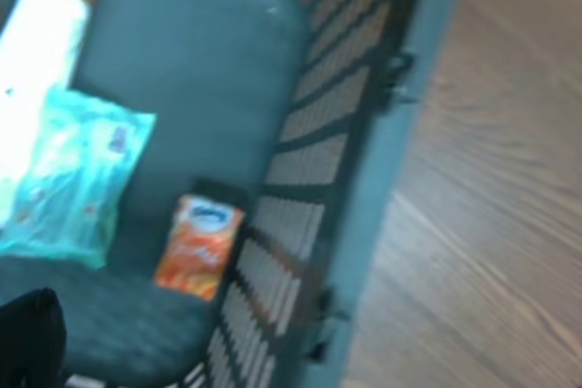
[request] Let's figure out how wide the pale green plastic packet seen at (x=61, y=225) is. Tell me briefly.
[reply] Around 6.7 centimeters, I'd say.
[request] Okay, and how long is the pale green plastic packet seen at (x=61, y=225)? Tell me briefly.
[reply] It's 12.6 centimeters long.
